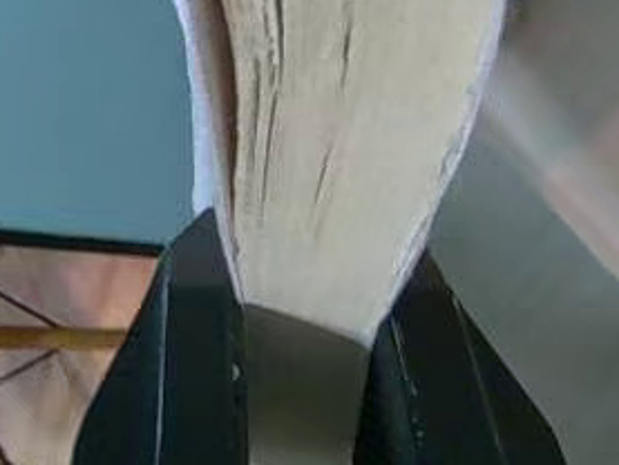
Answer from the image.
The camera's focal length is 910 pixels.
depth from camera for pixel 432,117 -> Depth: 0.070 m.
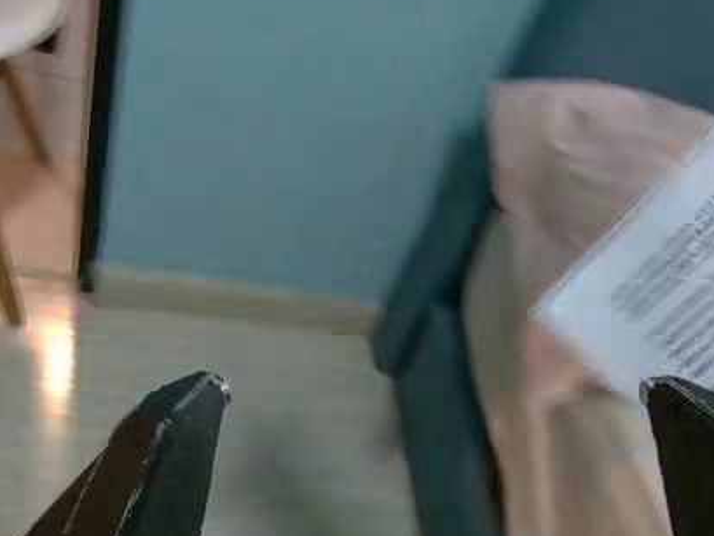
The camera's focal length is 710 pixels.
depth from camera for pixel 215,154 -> Depth: 0.980 m.
